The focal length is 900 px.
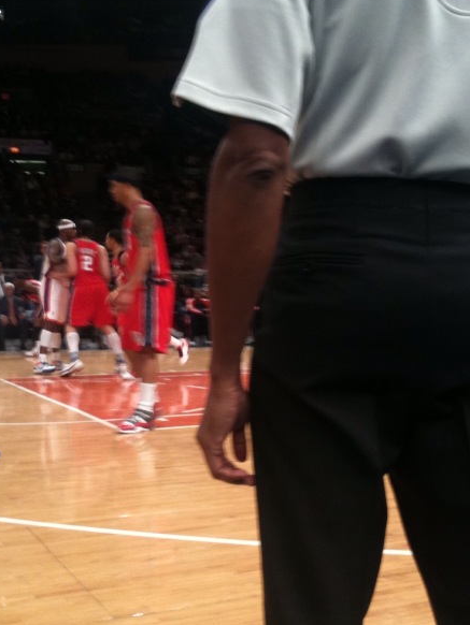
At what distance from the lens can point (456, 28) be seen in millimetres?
1232

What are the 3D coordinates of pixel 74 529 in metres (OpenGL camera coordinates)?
(-0.69, -0.94, -3.85)

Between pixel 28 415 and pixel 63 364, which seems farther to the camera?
pixel 63 364

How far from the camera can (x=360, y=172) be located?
1204mm

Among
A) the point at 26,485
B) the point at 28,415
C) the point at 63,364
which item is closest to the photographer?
the point at 26,485

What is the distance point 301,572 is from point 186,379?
8.62 m

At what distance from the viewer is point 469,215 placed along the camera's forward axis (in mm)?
1237

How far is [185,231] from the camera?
21250mm

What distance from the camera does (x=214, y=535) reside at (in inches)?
148

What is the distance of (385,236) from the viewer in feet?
3.88

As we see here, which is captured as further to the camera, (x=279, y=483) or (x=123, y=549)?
(x=123, y=549)

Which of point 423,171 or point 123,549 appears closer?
point 423,171

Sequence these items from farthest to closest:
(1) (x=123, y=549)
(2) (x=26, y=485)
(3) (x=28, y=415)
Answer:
(3) (x=28, y=415) → (2) (x=26, y=485) → (1) (x=123, y=549)

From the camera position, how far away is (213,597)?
3.01 m

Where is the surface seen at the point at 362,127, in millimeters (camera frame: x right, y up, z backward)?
(170, 247, -1204)

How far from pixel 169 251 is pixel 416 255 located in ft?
64.0

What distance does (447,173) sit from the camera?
1.23 metres

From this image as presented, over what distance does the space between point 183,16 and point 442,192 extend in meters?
22.7

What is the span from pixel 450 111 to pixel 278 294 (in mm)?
341

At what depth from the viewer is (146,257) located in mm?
6085

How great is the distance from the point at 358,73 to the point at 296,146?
13 centimetres

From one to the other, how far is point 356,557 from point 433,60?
683 mm

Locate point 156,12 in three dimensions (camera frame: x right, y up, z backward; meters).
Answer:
(-1.96, 7.52, -22.80)
